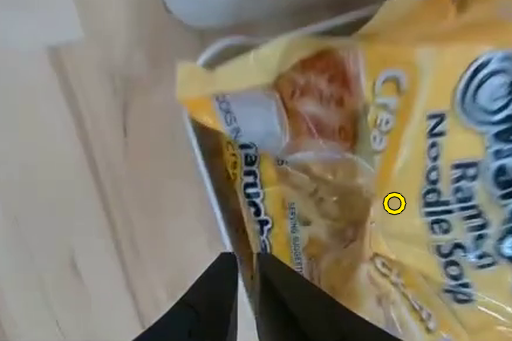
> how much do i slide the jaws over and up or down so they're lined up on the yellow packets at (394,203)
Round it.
Correction is 2 inches to the right and 0 inches up.
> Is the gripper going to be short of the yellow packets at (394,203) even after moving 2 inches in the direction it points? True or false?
False
